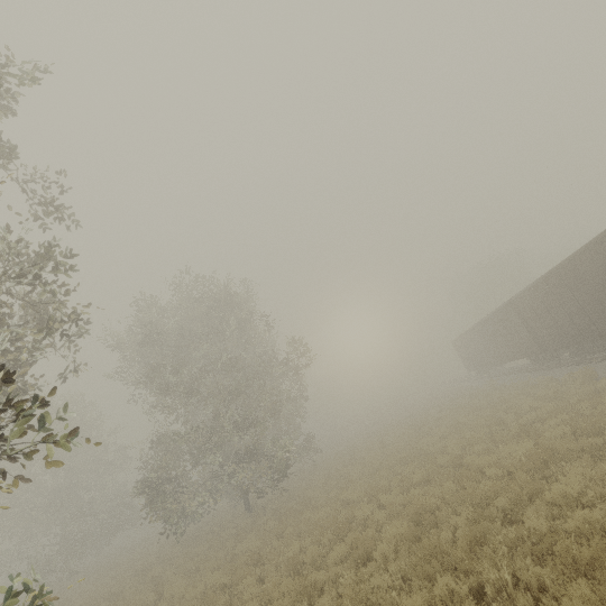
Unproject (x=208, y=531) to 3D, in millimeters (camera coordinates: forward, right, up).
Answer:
(21660, -5540, -13442)

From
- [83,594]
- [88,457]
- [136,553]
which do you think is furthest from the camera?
[88,457]

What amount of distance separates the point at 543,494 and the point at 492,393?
62.0 ft

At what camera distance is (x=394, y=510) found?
1110 cm

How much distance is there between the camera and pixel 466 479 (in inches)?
418

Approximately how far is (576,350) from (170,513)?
73.7 ft

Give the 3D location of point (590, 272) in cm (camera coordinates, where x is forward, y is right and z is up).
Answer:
(1420, 1168, 125)

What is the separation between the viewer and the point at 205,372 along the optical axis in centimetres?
2171

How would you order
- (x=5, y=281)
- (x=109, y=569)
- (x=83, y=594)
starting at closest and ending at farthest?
(x=5, y=281) < (x=83, y=594) < (x=109, y=569)

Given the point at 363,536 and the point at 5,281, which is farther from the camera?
the point at 363,536

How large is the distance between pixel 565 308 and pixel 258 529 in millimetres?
17542

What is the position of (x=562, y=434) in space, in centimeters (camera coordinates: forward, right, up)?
(1047, 767, -388)

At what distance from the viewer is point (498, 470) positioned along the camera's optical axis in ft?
31.7

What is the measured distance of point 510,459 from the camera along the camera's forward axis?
10677mm

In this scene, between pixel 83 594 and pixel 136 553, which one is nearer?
pixel 83 594

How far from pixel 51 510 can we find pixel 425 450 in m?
30.2

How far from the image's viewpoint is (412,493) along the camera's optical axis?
1151cm

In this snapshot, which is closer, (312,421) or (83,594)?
(83,594)

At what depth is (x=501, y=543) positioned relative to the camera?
692cm

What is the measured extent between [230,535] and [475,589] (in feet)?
53.0

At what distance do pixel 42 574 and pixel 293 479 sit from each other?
63.6ft

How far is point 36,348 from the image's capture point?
28.1ft
